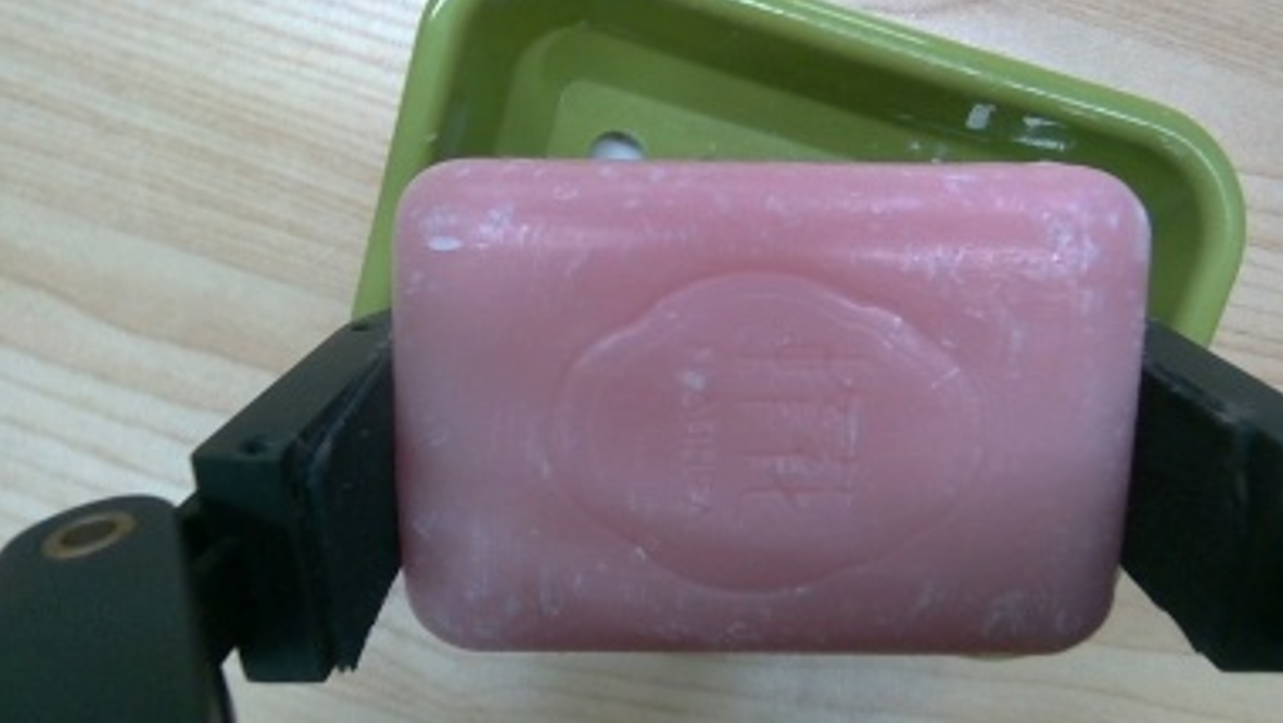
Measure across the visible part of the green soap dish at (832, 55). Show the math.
Real span ≈ 11.8 cm
Edge pixels: (399, 118), (1216, 144)
Apparent span = √((1216 − 399)² + (144 − 118)²) = 817 px
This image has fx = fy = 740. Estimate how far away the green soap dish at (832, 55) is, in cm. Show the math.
Distance = focal length × real span ÷ apparent span = 740 × 11.8 ÷ 817 = 10.7 cm
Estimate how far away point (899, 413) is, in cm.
6.7
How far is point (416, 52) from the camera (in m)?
0.10
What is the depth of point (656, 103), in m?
0.13
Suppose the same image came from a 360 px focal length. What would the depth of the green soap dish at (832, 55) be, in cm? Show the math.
Distance = focal length × real span ÷ apparent span = 360 × 11.8 ÷ 817 = 5.2 cm
